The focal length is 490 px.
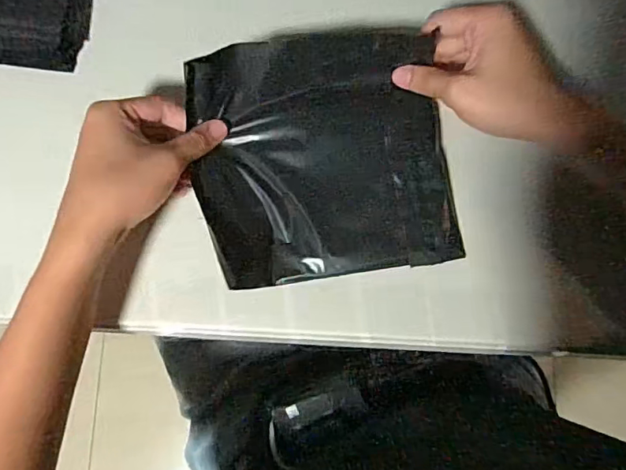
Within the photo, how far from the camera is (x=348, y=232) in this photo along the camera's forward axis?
1.274 feet

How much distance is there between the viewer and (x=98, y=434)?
1092 millimetres

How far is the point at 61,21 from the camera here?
427mm

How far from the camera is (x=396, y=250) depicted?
38.3cm

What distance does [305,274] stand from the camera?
0.385 meters

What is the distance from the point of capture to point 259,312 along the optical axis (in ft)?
1.282

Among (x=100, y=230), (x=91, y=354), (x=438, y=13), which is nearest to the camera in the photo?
(x=100, y=230)

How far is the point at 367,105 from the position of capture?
0.391 m

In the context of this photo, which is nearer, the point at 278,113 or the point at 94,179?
the point at 94,179

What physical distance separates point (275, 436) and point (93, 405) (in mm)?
830

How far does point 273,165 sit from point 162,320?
0.490ft

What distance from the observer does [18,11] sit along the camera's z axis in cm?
42.9

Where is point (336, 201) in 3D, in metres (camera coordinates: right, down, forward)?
(0.019, -0.027, 0.393)

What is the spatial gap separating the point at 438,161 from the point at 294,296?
6.15 inches

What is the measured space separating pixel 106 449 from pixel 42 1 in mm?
977

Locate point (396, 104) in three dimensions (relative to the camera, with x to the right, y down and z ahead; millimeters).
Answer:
(66, -102, 387)

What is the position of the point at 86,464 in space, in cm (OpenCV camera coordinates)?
(-49.3, 50.0, 107.2)

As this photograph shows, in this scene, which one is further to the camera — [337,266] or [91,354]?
[91,354]

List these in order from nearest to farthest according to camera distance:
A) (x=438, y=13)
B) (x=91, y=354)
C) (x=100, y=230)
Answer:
(x=100, y=230), (x=438, y=13), (x=91, y=354)

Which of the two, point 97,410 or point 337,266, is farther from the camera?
point 97,410

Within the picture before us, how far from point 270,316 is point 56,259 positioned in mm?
158

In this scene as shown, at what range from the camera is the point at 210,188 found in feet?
1.262

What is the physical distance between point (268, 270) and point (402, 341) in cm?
11.9
